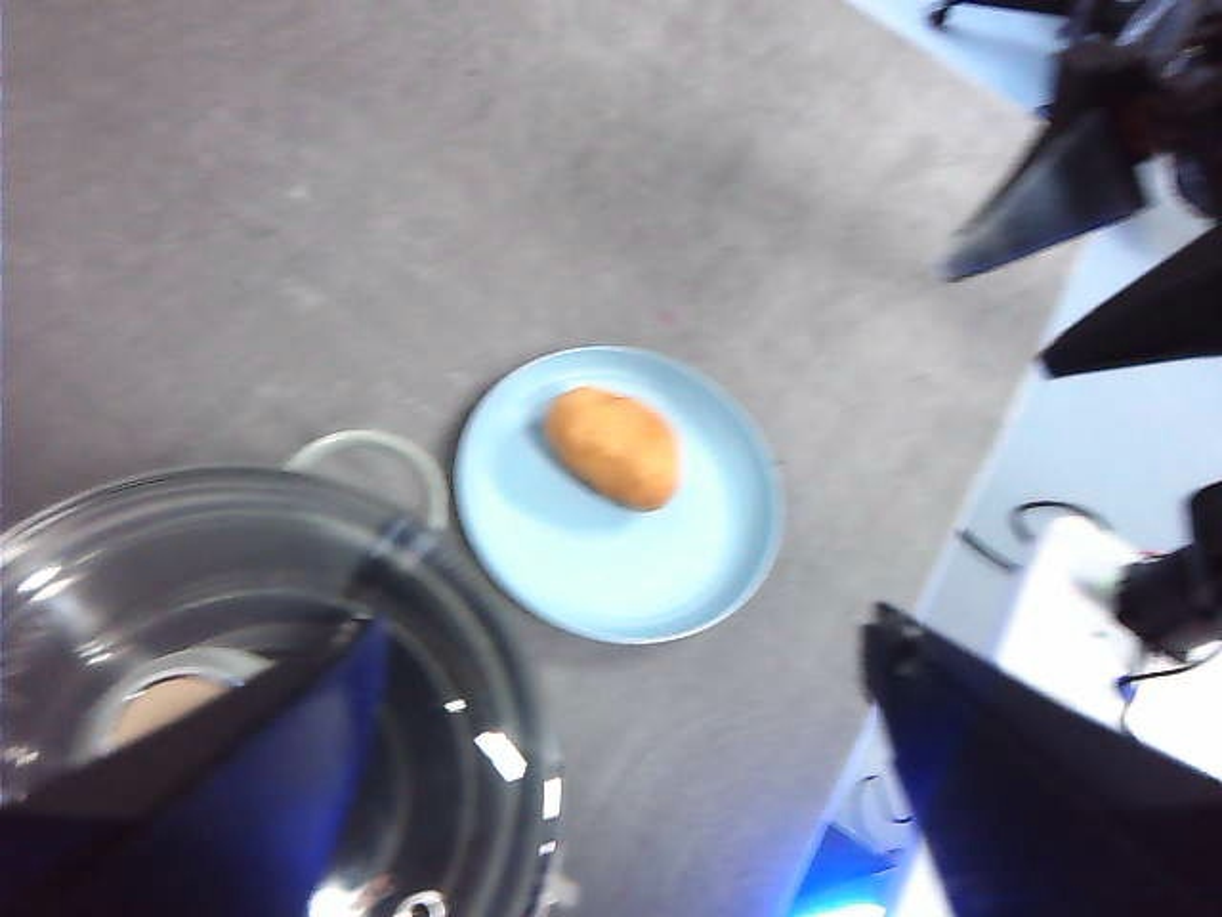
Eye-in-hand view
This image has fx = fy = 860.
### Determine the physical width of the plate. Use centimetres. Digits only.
20.1

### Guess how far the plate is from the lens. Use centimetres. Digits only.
52.3

